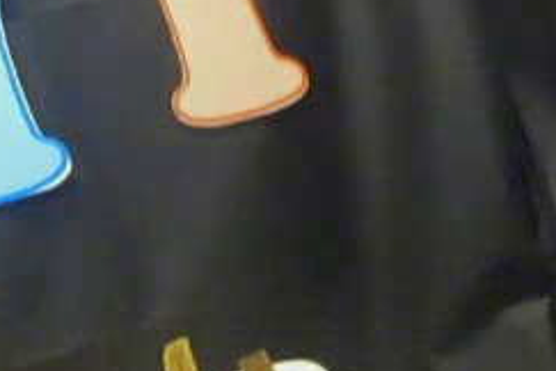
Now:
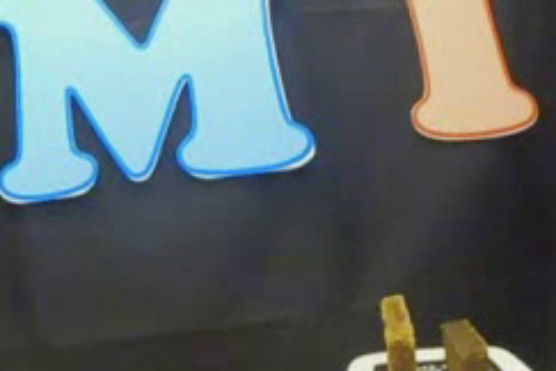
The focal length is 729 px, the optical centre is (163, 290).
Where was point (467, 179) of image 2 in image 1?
[244, 164]
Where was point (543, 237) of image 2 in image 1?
[335, 211]
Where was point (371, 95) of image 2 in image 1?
[125, 91]
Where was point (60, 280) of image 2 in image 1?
out of view
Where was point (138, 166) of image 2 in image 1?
out of view
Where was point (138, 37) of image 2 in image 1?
out of view
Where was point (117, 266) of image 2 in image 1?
out of view
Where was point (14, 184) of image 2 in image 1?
out of view
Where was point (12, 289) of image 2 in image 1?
out of view
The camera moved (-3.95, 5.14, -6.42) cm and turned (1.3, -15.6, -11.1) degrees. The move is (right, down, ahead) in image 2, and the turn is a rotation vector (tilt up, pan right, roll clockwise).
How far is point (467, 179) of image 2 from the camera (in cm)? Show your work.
Match in image 1: (244, 164)
Lens distortion: too large to triangulate
Depth by eye: about 77.0 cm
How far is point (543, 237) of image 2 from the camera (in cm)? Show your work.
Match in image 1: (335, 211)
Lens distortion: too large to triangulate
Depth by eye: about 77.1 cm
